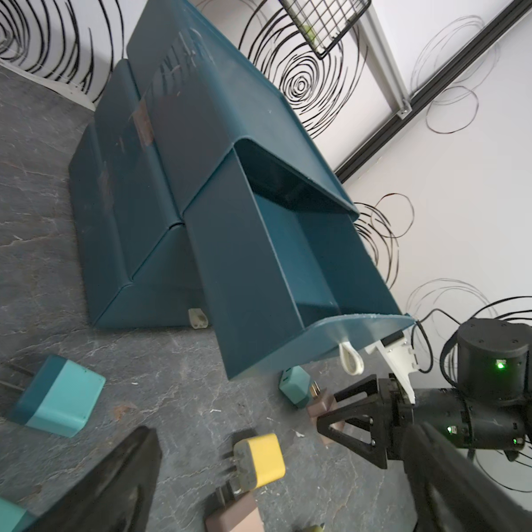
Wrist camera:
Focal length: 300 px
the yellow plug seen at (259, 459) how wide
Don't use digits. Two inches
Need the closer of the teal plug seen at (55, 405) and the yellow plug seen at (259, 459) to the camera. The teal plug
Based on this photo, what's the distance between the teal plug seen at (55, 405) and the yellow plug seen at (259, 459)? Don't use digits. Seven inches
